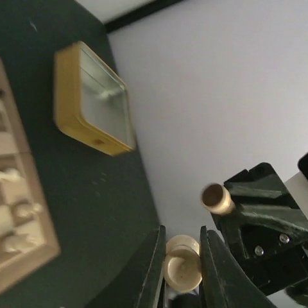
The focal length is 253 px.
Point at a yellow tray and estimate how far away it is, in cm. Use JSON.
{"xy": [65, 96], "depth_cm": 44.7}
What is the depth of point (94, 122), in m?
0.559
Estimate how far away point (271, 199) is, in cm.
19.2
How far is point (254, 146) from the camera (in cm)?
72.1
